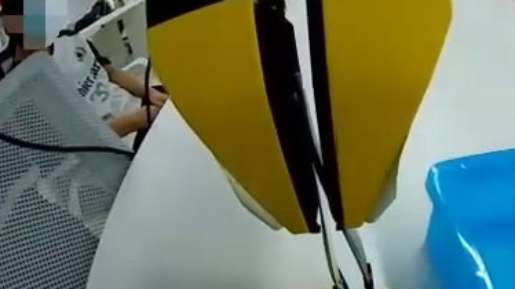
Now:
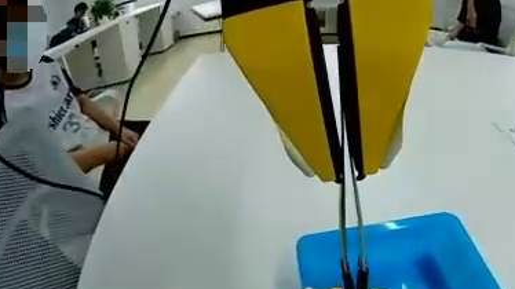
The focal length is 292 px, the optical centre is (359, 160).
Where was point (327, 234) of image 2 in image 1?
[460, 159]
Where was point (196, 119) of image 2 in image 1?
hidden
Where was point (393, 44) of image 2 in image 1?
moved
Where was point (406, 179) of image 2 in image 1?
[504, 113]
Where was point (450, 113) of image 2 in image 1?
out of view
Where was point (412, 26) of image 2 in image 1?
moved
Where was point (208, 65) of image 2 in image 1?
hidden
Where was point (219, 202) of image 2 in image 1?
hidden
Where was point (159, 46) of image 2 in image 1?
hidden
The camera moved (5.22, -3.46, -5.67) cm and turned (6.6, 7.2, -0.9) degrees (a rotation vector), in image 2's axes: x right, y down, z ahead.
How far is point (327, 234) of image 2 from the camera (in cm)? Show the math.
Same point in image 1: (460, 159)
Lens distortion: small
With the camera's turn undone = (460, 159) rotated by (-6.6, -7.2, 0.9) degrees = (421, 194)
Disparity in x = 421 - 327 = 94 px
Pixels from centre = 421 - 359 = 62 px
Depth = (focal length × move right - pixels from centre × move ahead) / disparity = (292 × 5.22 - 62 × (-5.67)) / 94 = (1524.24 - (-351.54)) / 94 = 1875.78 / 94 = 20.0 cm
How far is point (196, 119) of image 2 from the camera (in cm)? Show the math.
Same point in image 1: hidden, so can't triangulate
Depth ≈ 40.4 cm
